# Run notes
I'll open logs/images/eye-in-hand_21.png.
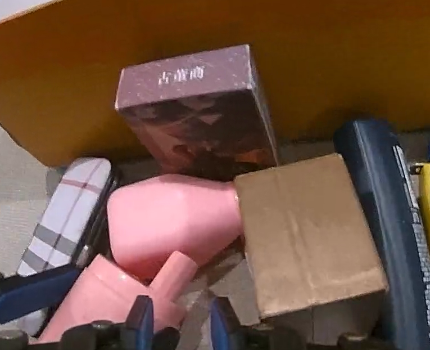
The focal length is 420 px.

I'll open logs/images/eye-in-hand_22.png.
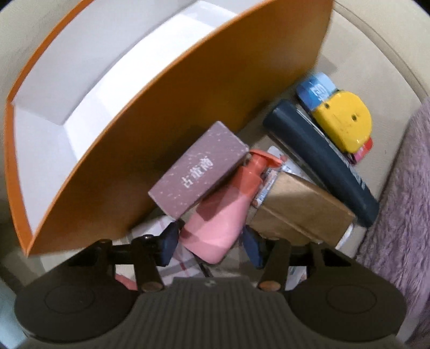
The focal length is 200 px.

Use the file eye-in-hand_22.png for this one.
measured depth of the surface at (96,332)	3 centimetres
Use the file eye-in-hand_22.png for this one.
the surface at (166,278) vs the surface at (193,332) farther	the surface at (166,278)
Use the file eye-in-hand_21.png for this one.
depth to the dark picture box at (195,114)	17 centimetres
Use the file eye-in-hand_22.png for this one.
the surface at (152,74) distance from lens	20 centimetres
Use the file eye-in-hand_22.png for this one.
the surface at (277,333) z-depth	4 centimetres
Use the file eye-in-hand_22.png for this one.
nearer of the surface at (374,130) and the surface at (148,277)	the surface at (148,277)
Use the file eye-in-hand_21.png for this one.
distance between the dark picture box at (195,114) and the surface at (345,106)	8 centimetres
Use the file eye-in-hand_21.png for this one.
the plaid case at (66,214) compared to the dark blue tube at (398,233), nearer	the dark blue tube
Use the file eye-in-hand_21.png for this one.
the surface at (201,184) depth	20 centimetres
